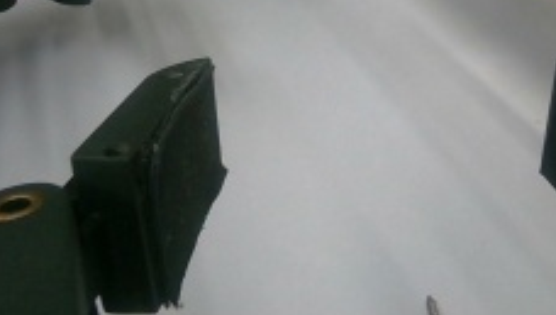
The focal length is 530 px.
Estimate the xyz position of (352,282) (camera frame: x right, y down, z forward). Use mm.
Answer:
(28, 45, 195)

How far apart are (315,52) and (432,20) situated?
0.07 meters

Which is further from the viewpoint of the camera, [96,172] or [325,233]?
[325,233]

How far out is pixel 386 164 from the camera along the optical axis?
223 mm

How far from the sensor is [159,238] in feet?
0.26

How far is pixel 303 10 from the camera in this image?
31.1 cm

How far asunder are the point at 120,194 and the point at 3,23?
1.229ft

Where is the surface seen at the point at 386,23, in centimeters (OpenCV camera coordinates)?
(6.0, -7.4, 28.3)

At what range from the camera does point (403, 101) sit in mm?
243

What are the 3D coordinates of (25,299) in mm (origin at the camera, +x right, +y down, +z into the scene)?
(-26, 14, 60)

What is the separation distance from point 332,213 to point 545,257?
81mm

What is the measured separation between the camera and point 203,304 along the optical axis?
8.20 inches

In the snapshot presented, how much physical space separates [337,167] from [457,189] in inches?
2.05

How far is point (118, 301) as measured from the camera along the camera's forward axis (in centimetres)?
8.3

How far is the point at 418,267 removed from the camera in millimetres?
190

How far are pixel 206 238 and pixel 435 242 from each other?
0.305 feet

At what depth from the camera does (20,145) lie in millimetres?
300

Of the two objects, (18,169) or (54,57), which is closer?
(18,169)

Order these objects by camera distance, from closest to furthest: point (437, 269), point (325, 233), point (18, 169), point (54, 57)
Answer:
point (437, 269) → point (325, 233) → point (18, 169) → point (54, 57)

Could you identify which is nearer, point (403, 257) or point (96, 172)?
point (96, 172)

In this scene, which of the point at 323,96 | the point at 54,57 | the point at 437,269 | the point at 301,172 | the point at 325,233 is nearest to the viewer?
the point at 437,269

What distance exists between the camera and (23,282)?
0.06 metres

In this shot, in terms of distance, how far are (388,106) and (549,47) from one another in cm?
8.4
